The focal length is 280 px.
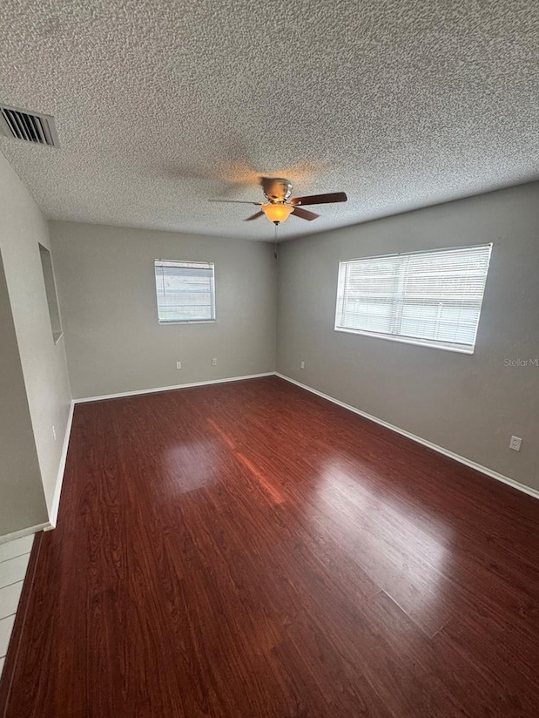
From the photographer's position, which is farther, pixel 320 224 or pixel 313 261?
pixel 313 261

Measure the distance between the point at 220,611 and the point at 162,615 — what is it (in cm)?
28

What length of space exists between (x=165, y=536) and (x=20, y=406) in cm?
121

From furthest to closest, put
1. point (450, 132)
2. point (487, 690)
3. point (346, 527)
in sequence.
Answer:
point (346, 527), point (450, 132), point (487, 690)

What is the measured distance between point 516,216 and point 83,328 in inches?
190

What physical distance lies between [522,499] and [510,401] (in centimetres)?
77

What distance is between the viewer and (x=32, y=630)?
132 centimetres

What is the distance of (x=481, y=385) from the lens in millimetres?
2552

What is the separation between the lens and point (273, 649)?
1.26 metres

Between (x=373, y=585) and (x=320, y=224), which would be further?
(x=320, y=224)

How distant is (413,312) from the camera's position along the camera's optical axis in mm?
3123

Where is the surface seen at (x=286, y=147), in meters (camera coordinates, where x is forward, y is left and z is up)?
(1.71, -0.10, 1.26)

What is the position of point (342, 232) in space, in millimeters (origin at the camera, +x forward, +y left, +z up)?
(3838, -978, 1695)

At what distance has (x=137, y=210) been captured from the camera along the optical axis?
306 cm

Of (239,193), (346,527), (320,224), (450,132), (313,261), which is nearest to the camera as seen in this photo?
(450,132)

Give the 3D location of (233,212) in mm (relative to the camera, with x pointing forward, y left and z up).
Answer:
(3059, 383, 1564)

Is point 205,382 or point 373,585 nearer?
point 373,585

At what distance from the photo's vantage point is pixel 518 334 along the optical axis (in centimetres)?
231

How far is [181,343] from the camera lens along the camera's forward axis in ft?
15.1

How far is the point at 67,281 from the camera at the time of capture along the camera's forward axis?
3.69 metres

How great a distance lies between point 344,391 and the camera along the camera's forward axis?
402 cm

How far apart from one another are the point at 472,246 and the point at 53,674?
380 cm

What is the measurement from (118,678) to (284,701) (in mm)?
681
